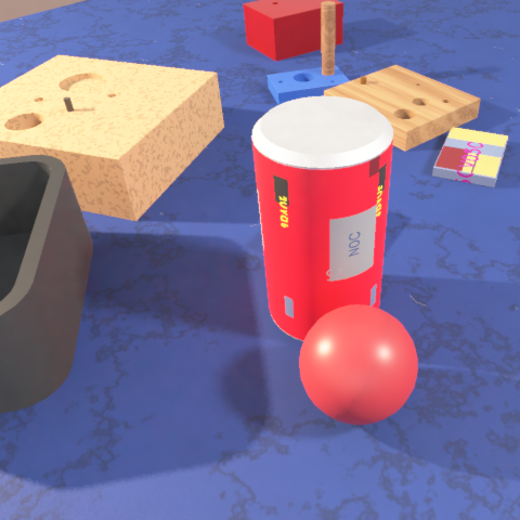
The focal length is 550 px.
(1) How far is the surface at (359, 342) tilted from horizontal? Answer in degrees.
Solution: 22°
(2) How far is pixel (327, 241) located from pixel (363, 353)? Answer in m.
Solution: 0.06 metres
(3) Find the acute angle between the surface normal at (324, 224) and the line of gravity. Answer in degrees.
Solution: 90°
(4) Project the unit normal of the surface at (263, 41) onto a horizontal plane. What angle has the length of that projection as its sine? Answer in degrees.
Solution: 90°
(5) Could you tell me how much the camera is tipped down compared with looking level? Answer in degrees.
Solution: 40°
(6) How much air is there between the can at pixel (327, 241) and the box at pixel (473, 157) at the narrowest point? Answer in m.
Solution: 0.14 metres
